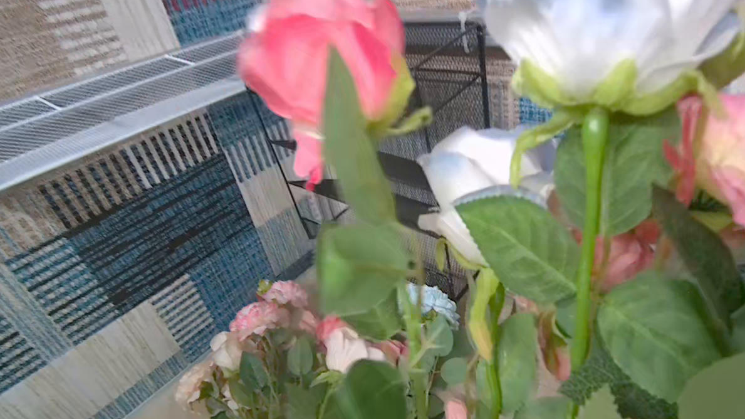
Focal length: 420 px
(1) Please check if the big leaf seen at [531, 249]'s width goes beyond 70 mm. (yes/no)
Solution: No
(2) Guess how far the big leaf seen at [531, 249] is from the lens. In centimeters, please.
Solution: 16.0 cm
